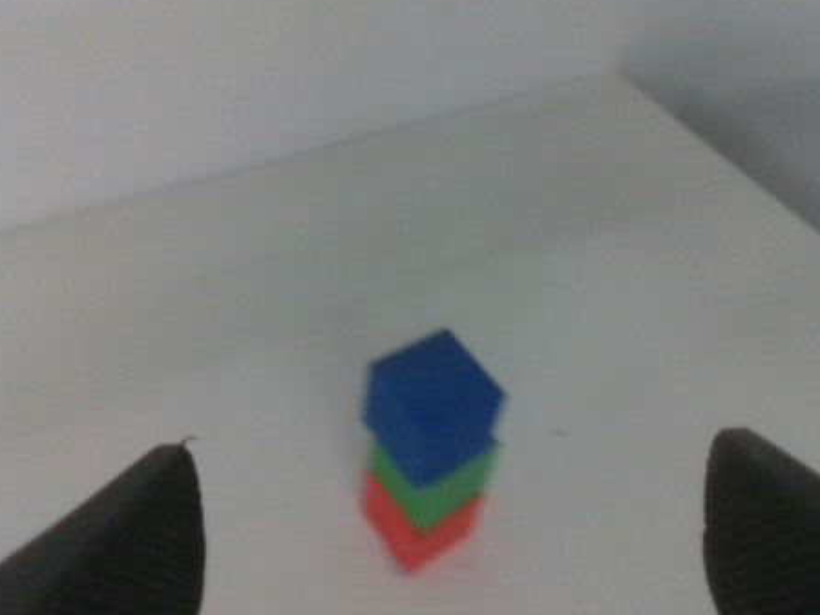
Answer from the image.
In this photo, would you say the small matte bright-green cube at (x=428, y=502) is down or up from the blue cube at (x=435, y=396)?
down
Would the robot find the blue cube at (x=435, y=396) too wide for its fingers, which open to 1 inch? (yes/no)
yes
